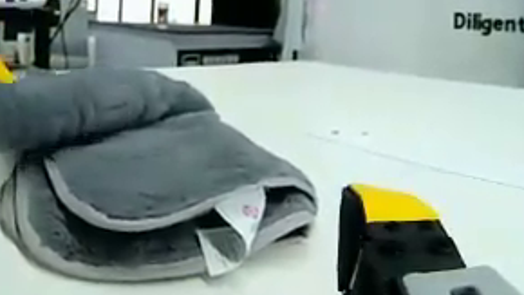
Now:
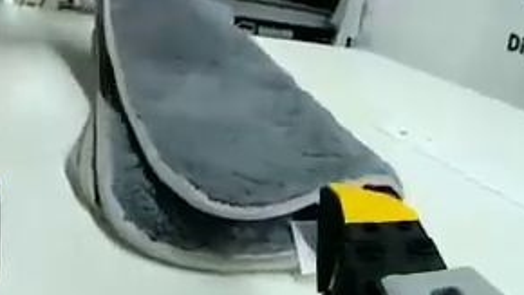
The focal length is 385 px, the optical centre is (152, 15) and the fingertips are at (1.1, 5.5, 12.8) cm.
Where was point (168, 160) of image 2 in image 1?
[75, 190]
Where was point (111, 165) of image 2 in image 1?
[27, 201]
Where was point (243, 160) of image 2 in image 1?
[147, 181]
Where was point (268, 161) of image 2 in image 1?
[171, 180]
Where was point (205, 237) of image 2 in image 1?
[111, 253]
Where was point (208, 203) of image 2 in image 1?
[108, 221]
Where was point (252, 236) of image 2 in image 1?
[156, 247]
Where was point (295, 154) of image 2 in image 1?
[199, 170]
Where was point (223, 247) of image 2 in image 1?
[129, 259]
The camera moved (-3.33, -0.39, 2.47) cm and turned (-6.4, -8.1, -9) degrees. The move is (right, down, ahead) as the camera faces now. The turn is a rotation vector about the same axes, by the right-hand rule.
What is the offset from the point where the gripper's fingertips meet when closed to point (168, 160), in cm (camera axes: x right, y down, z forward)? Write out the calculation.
Match in image 1: (75, 190)
Lens distortion: too large to triangulate
Estimated depth ≈ 17.3 cm
Right of the camera ≈ 0.8 cm
Down from the camera ≈ 6.8 cm
Offset = (right, down, depth) - fingertips = (0.8, 6.8, 17.3) - (1.1, 5.5, 12.8) = (-0.3, 1.3, 4.5) cm
Between the fingers? no
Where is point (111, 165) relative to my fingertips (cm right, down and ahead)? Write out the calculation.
Match in image 1: (27, 201)
Lens distortion: too large to triangulate
Estimated depth ≈ 17.5 cm
Right of the camera ≈ -2.0 cm
Down from the camera ≈ 7.2 cm
Offset = (right, down, depth) - fingertips = (-2.0, 7.2, 17.5) - (1.1, 5.5, 12.8) = (-3.1, 1.7, 4.7) cm
Between the fingers? no
